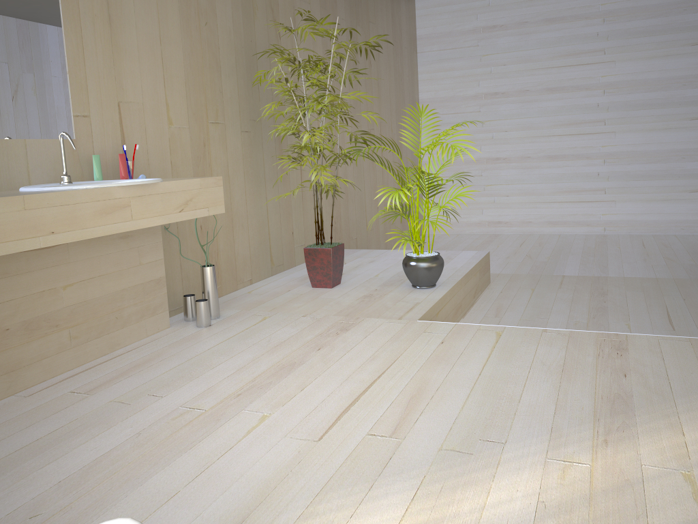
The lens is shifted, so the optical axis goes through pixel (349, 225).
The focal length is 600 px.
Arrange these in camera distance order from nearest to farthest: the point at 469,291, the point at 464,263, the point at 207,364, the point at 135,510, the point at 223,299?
the point at 135,510 < the point at 207,364 < the point at 223,299 < the point at 469,291 < the point at 464,263

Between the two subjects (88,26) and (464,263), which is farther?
(464,263)

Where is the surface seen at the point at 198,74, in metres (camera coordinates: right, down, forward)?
(-0.90, -0.90, 3.59)

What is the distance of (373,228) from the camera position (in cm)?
627

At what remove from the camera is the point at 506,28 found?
7298 millimetres

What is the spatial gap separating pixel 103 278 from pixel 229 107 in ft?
5.13

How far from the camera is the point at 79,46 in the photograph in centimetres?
278

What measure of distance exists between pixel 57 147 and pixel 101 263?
543 mm

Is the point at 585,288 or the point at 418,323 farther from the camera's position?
the point at 585,288

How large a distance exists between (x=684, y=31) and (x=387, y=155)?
350 cm

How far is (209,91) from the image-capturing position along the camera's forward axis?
3.69 metres

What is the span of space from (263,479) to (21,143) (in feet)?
5.78

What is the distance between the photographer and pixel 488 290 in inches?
184

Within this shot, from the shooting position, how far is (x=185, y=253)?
11.4ft

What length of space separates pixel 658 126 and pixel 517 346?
533cm

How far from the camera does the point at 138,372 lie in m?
2.49

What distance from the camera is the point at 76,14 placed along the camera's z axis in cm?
276

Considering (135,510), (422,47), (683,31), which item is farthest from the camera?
(422,47)

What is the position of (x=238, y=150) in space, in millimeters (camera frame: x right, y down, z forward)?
(-730, -496, 3977)

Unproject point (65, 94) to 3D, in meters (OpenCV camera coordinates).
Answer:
(-1.28, -0.59, 2.71)

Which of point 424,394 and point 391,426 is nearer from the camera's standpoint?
point 391,426

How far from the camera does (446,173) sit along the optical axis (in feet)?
25.6

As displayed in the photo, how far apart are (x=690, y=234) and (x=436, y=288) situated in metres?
4.55
